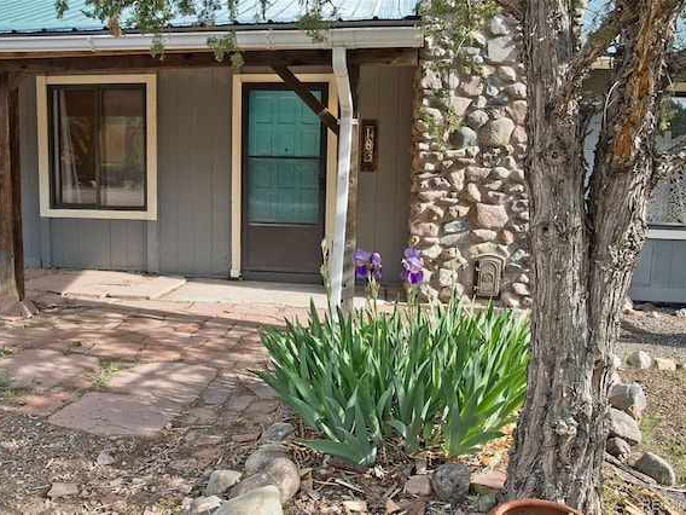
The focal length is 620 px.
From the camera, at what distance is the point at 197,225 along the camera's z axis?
22.0ft

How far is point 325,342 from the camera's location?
9.49 ft

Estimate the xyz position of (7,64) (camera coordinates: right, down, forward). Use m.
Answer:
(-2.65, -1.52, 4.87)

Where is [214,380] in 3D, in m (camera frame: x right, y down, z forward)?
(-0.79, 0.75, 3.79)

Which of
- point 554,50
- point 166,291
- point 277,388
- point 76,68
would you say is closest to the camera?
point 554,50

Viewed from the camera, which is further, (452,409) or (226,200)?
(226,200)

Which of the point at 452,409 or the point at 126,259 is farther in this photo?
the point at 126,259

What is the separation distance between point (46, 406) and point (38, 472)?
72cm

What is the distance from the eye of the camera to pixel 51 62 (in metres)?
4.82

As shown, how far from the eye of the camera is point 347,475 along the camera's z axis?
8.05ft

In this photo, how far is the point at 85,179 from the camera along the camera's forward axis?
693 cm

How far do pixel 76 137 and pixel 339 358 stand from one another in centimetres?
547

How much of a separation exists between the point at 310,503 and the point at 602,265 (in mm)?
1327

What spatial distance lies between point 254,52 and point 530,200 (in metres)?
3.02

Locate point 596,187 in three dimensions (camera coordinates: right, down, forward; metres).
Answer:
(0.79, -0.22, 1.95)

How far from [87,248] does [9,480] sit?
4740mm

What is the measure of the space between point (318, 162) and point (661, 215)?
3.57 meters

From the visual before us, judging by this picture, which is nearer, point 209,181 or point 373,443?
point 373,443

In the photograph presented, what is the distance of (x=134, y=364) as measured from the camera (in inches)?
158

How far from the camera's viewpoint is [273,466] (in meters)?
2.37

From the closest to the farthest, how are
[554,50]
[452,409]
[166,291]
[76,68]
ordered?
[554,50], [452,409], [76,68], [166,291]

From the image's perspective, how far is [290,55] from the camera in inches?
175

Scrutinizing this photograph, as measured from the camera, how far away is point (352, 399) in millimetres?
2395
